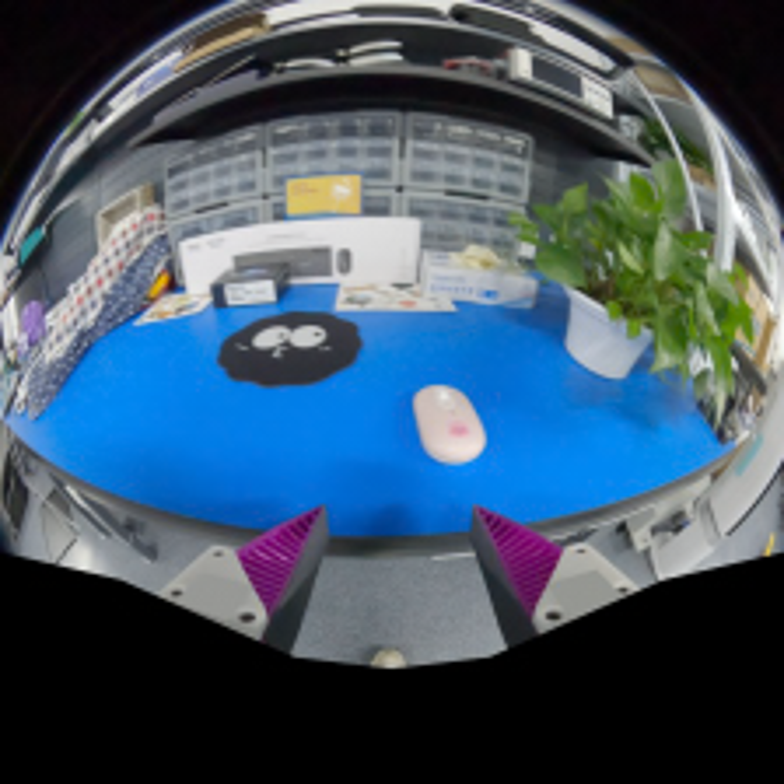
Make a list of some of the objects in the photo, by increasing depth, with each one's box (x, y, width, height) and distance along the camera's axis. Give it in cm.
1. pink computer mouse: [413, 385, 73, 81]; 26.1 cm
2. black mouse pad: [217, 312, 143, 76]; 40.6 cm
3. clear plastic drawer cabinet: [164, 130, 98, 87]; 46.4 cm
4. clear plastic drawer cabinet: [266, 112, 136, 80]; 46.5 cm
5. clear plastic drawer cabinet: [402, 112, 130, 91]; 48.0 cm
6. yellow box: [287, 175, 73, 42]; 48.3 cm
7. small black box: [210, 262, 80, 46]; 49.9 cm
8. clear plastic drawer cabinet: [168, 200, 94, 84]; 54.0 cm
9. clear plastic drawer cabinet: [266, 189, 133, 31]; 55.5 cm
10. white keyboard box: [178, 217, 242, 77]; 55.7 cm
11. clear plastic drawer cabinet: [402, 192, 120, 67]; 58.8 cm

